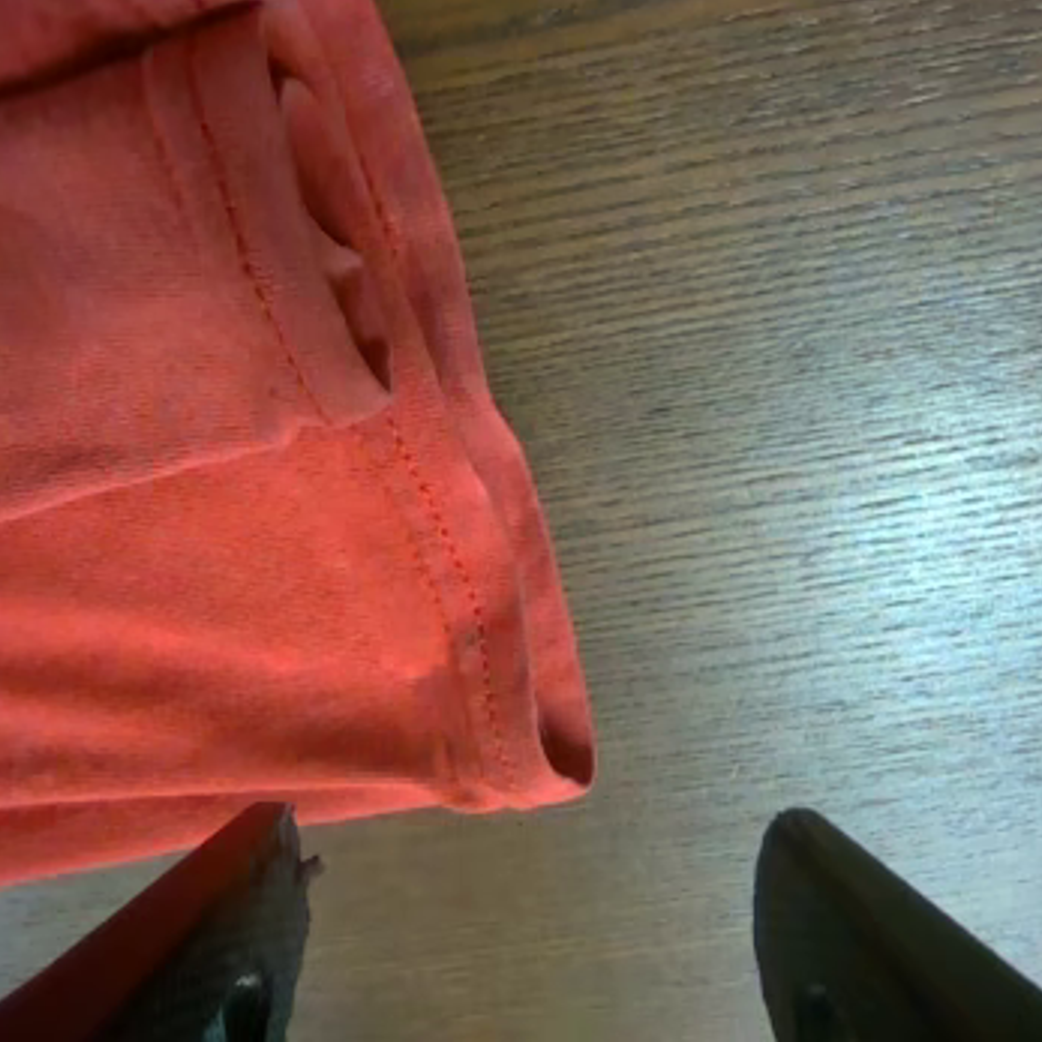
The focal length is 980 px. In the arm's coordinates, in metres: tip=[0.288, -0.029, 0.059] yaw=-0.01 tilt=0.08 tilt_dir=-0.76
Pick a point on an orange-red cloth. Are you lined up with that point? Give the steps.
Orange-red cloth: at (67, 566)
Going straight down, the gripper lands at: (507, 537)
Error right in the image: about -0.071 m
Error up in the image: about -0.007 m
Image right, in the arm's axes = (cos(yaw), sin(yaw)) = (cos(-0.01), sin(-0.01)) = (1.000, -0.010)
Image up, in the arm's axes = (-sin(yaw), cos(yaw)) = (0.010, 1.000)
Move = error right * image right + error up * image up = -0.071 * (1.000, -0.010) + (-0.007) * (0.010, 1.000) = (-0.071, -0.006) m
Target = tip + move = (0.288, -0.029) + (-0.071, -0.006) = (0.217, -0.035) m
Distance to move = sqrt((-0.071)^2 + (-0.006)^2) = 0.071 m
Lined up (within 0.02 m)? 0.071 >= 0.02, so no
